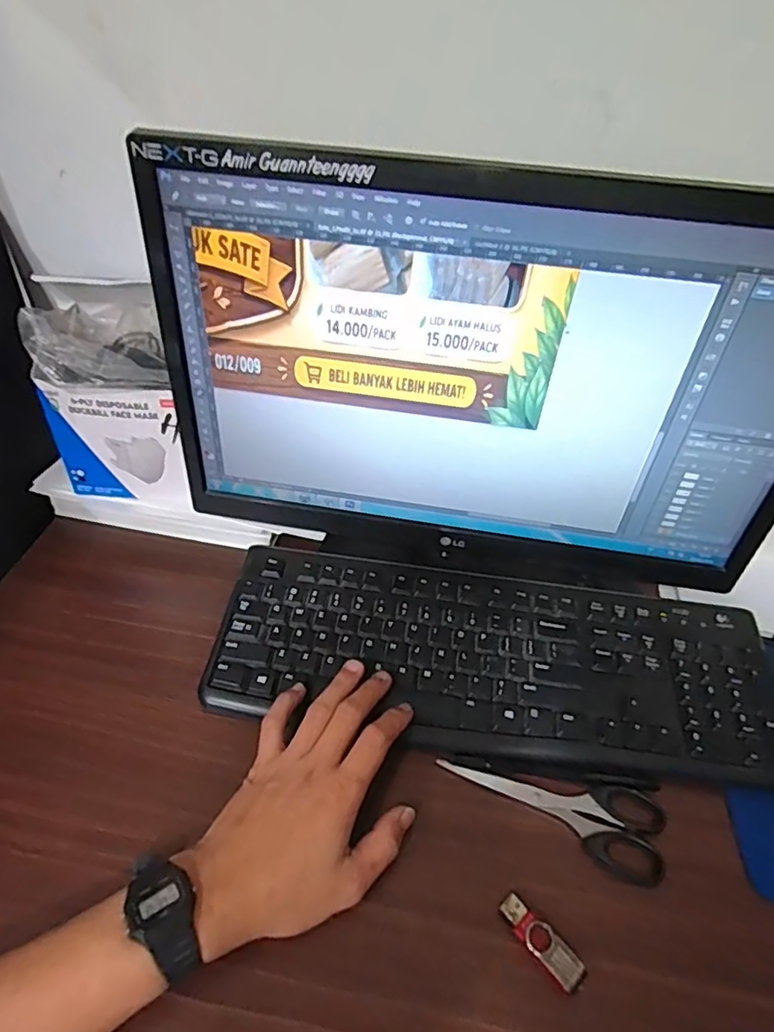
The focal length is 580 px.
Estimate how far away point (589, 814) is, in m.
0.400
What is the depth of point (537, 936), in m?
0.335
